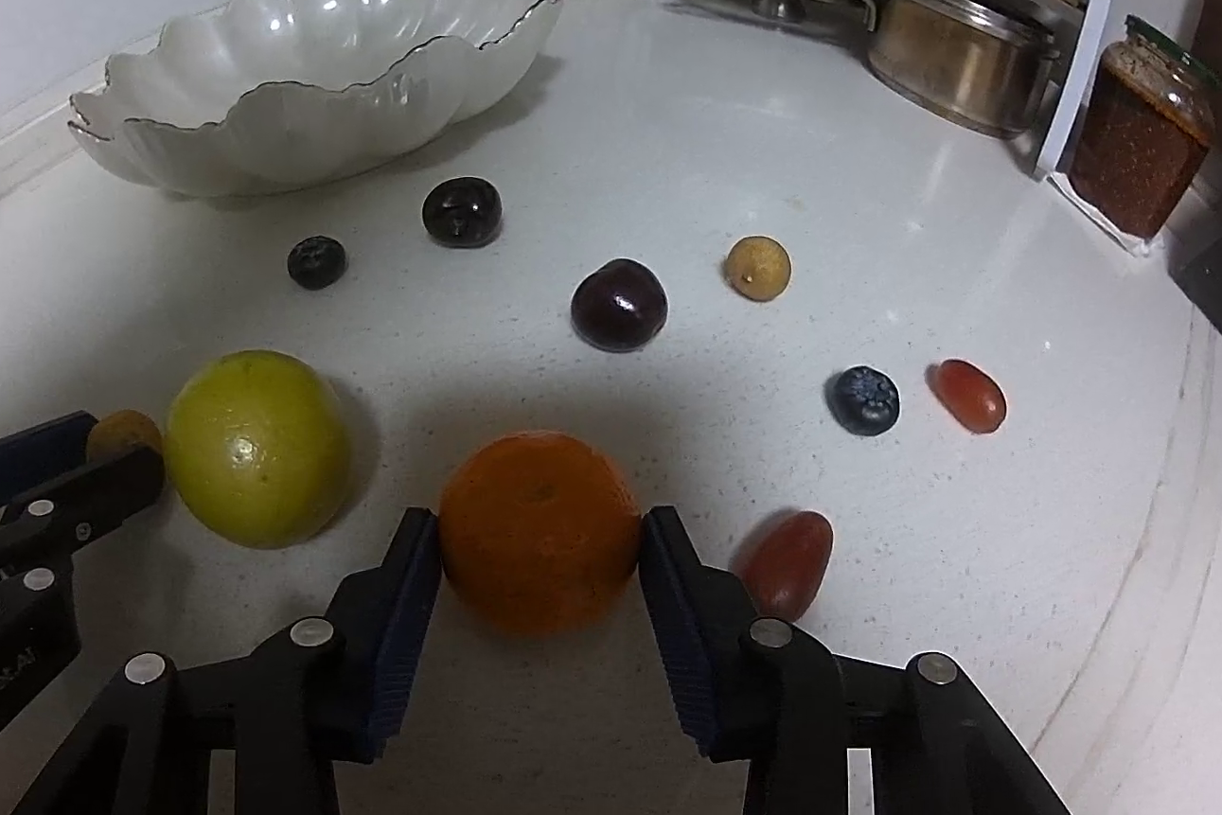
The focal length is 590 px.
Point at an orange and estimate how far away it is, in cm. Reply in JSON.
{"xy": [539, 514], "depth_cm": 10.9}
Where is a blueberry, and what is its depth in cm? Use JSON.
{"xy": [864, 398], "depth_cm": 15.2}
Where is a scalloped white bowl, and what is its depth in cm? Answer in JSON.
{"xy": [223, 125], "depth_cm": 17.9}
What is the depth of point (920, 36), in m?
0.298
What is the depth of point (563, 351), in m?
0.182
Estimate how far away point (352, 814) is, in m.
0.095
